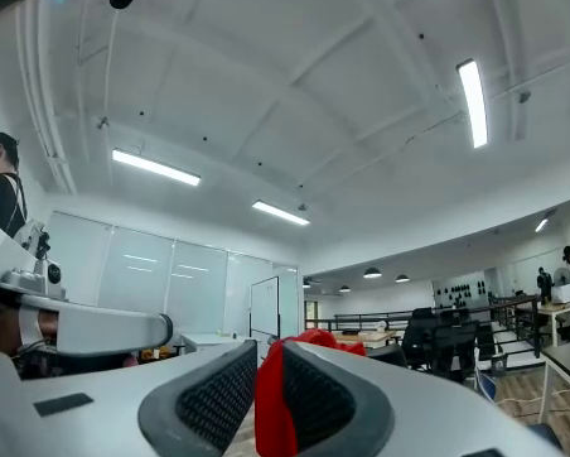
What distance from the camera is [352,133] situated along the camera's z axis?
3133 mm

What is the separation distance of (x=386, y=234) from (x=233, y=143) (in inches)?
140.75

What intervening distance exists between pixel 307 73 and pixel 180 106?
6.283 feet

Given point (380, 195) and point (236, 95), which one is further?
point (380, 195)

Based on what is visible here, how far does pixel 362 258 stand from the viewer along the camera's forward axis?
4169mm

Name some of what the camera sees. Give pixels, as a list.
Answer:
- garment (275, 422)

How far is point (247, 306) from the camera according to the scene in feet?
13.154

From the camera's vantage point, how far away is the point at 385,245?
3.874m

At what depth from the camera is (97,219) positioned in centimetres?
247.8

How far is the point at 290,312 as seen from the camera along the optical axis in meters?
4.725

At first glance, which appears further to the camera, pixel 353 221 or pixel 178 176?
pixel 353 221

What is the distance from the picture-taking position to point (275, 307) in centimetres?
285.0

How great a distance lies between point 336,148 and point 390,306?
732.2 cm

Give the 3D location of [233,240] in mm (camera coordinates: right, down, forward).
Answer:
(-1187, 272, 4313)

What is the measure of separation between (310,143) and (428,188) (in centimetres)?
256.2

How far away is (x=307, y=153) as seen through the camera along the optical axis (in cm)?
355.7

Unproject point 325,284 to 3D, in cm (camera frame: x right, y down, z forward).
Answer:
(182.0, 242.8, 804.9)
